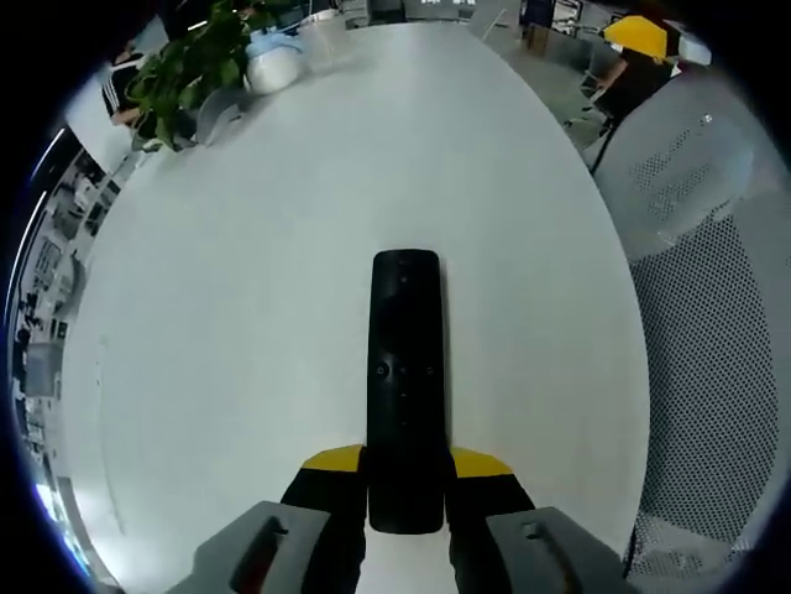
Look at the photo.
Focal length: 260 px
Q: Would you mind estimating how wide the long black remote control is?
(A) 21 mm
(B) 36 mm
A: B
